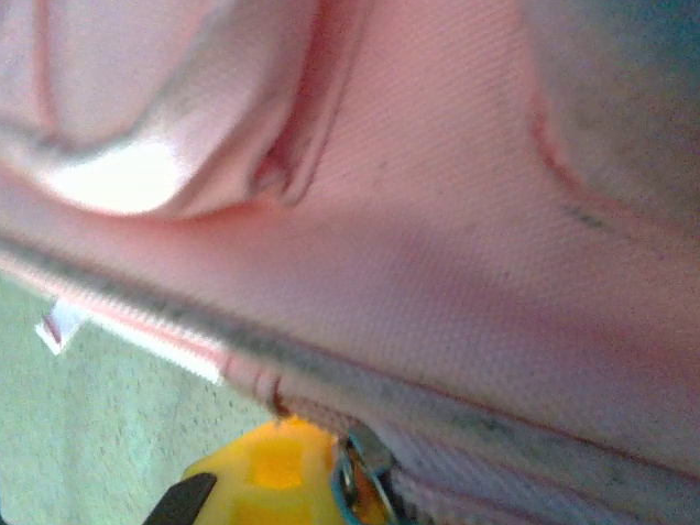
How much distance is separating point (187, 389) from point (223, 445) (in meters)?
0.040

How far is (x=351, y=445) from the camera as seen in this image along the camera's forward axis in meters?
0.071

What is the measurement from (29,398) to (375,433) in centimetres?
42.8

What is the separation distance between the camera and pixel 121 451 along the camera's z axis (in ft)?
1.009

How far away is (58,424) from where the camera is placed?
354mm

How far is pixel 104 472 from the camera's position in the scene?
1.064ft

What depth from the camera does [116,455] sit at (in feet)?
1.023

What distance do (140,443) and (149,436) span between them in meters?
0.013

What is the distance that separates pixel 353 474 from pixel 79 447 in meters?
0.370

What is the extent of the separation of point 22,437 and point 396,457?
1.536 feet

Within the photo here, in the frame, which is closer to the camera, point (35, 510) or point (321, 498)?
point (321, 498)

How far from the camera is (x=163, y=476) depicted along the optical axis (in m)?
0.284

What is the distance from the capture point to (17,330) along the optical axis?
0.374 m

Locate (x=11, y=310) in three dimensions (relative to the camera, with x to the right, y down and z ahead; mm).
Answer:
(-298, 43, 375)

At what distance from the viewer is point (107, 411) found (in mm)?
311

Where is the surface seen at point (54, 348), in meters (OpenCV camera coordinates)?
(-0.233, 0.068, 0.336)

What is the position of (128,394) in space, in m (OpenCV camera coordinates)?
(-0.153, 0.091, 0.294)

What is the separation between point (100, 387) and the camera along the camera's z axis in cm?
31.2

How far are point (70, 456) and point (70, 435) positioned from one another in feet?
0.064
